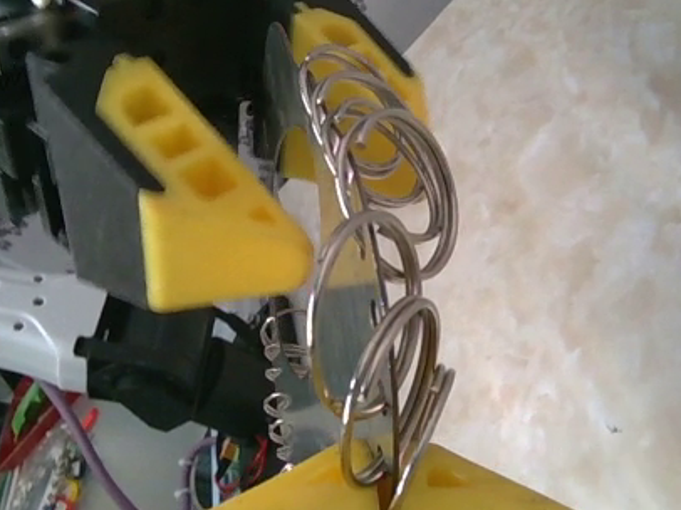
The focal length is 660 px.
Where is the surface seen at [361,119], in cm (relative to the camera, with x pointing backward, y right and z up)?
(-11.2, 0.4, 2.3)

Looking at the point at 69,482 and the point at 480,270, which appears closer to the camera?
the point at 480,270

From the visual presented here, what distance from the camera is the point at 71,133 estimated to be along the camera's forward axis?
147 mm

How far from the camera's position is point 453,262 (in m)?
0.433

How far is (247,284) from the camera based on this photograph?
15.5 cm

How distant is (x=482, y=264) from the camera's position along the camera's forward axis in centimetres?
41.1

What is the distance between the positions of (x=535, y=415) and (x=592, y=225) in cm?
10.9

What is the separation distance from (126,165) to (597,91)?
1.120 feet

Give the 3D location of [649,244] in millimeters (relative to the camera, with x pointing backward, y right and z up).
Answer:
(-322, 156, 5)

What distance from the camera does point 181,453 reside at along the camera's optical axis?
1.966ft

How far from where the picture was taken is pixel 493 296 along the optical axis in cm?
39.0

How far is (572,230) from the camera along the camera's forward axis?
36.5 cm

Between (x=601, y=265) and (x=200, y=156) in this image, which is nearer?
(x=200, y=156)

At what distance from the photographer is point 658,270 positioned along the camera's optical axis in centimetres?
31.2

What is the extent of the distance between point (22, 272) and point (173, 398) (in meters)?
0.125

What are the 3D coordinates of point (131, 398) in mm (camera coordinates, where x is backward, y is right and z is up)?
(-431, -131, -91)

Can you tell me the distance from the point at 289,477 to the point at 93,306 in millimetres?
379

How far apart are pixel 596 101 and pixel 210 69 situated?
28.1cm

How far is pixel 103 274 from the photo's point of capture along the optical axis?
6.65 inches

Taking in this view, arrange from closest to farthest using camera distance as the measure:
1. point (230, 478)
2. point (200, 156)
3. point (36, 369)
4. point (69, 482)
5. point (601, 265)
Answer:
1. point (200, 156)
2. point (601, 265)
3. point (36, 369)
4. point (230, 478)
5. point (69, 482)

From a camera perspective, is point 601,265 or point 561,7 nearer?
point 601,265

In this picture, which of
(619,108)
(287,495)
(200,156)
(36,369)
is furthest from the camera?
(36,369)

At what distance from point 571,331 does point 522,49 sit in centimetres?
24.5
